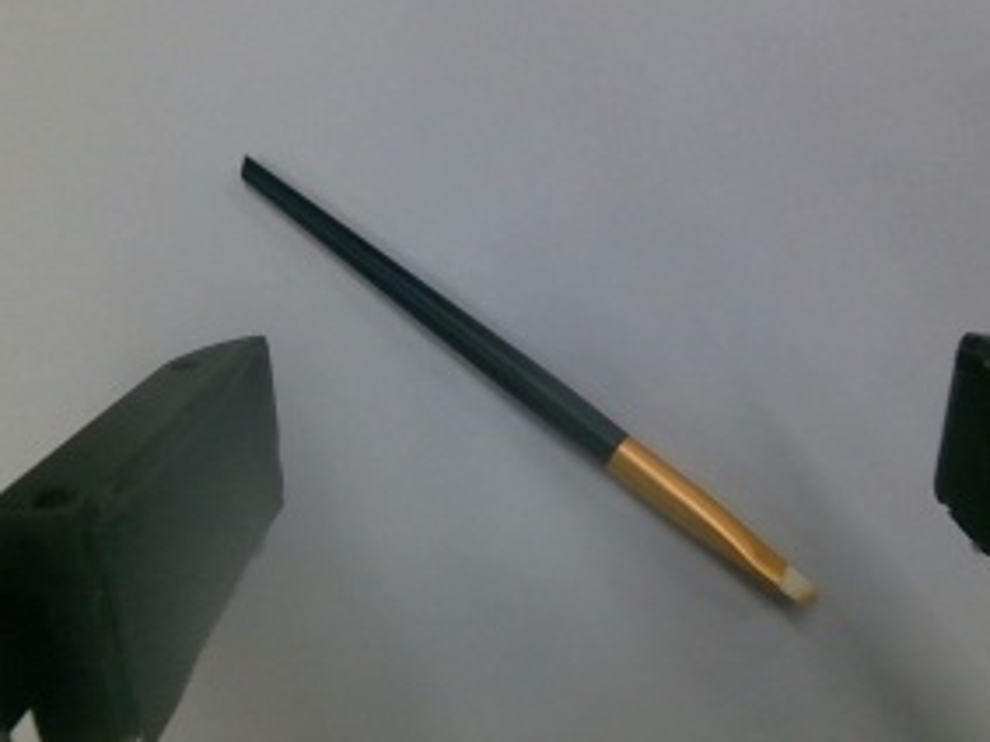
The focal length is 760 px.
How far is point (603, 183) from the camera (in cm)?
16.7
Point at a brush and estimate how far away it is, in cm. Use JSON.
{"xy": [501, 362], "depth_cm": 15.0}
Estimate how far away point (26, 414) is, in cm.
16.6
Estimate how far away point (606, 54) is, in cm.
17.8
